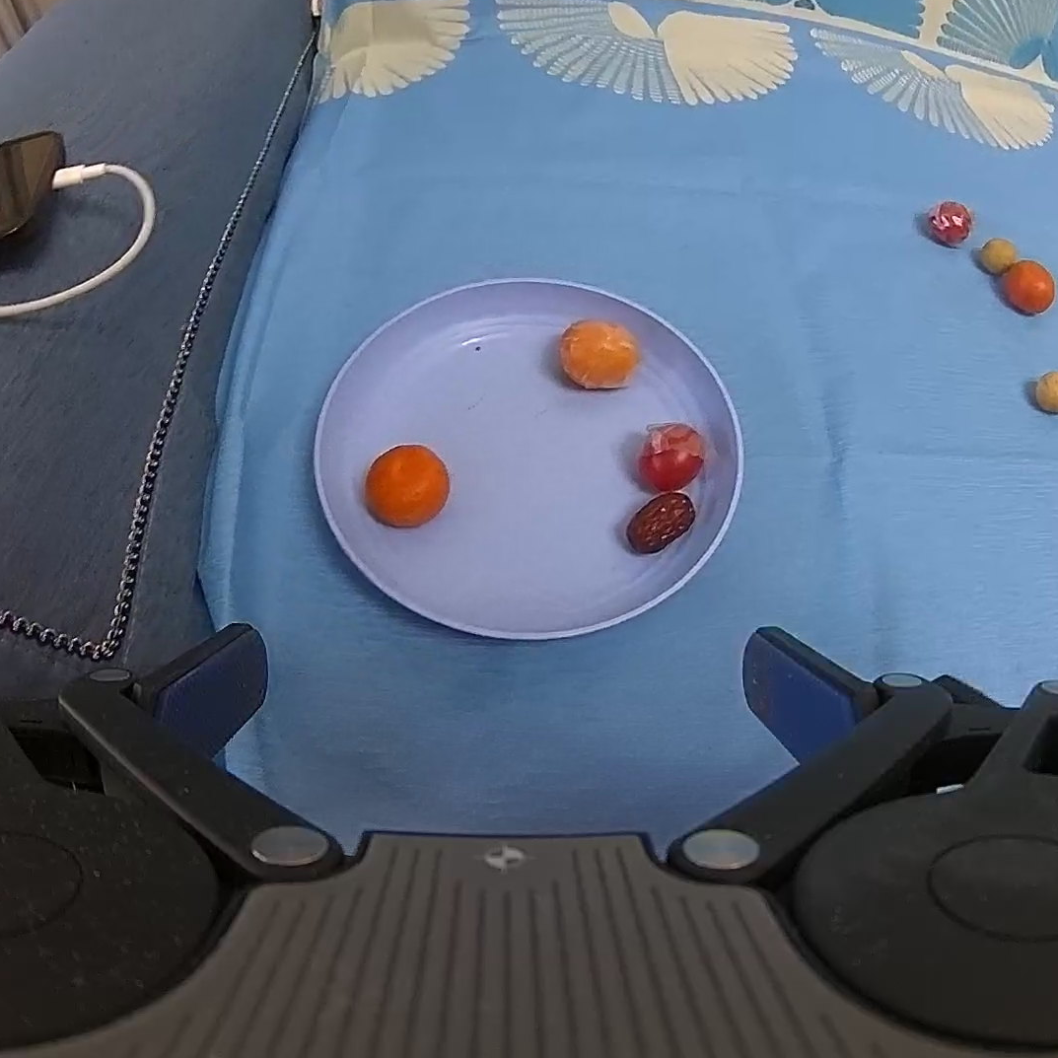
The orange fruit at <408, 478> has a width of 3.7 centimetres.
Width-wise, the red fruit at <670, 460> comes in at 3.1 centimetres.
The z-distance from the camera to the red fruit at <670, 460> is 33.1 centimetres.
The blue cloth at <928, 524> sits 33.0 centimetres from the camera.
